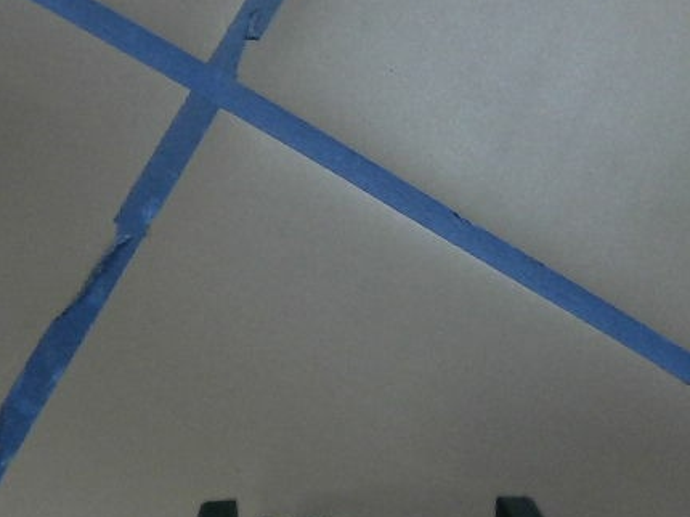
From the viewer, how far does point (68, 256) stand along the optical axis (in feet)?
0.677

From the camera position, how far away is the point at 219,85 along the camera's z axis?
8.84 inches

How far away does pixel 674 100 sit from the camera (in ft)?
0.881

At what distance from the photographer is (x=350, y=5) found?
24.0 cm

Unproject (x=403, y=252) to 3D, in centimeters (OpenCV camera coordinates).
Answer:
(1.8, -0.2, 23.4)

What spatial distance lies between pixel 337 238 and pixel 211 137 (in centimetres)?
4.9

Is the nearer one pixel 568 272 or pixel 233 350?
pixel 233 350

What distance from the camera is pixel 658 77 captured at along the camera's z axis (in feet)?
0.879

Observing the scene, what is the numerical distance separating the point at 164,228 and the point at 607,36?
16.6 cm

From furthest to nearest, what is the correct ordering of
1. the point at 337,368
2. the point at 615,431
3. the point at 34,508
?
the point at 615,431, the point at 337,368, the point at 34,508

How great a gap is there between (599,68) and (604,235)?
58 millimetres

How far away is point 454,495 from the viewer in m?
0.228

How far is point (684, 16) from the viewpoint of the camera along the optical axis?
0.900ft

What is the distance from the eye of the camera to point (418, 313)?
0.232 metres

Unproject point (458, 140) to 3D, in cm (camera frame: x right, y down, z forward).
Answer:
(3.6, -3.8, 24.4)

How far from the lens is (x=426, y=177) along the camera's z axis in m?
0.239

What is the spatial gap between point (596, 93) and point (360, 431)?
14.0 centimetres

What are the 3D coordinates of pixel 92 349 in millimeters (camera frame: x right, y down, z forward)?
(-70, 25, 205)

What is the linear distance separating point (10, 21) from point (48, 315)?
8.5 centimetres

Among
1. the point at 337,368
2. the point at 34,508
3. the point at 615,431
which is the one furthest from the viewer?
the point at 615,431

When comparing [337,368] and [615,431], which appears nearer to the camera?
[337,368]

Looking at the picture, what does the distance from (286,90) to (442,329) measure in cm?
8.8
